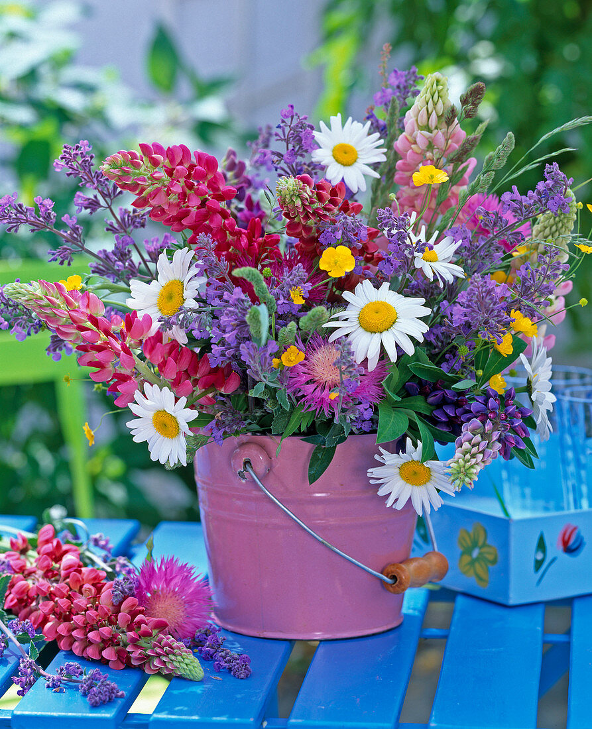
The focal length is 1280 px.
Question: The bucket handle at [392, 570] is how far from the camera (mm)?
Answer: It's about 758 mm away.

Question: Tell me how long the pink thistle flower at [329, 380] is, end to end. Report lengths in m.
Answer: Best guess, 0.053 m.

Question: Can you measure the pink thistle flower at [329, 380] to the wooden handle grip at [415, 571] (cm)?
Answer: They're about 15.1 cm apart.

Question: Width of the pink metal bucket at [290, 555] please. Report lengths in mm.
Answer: Looks like 143 mm.

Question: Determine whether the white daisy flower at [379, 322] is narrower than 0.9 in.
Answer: nope

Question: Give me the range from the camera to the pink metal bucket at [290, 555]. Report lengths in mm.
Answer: Roughly 746 mm.

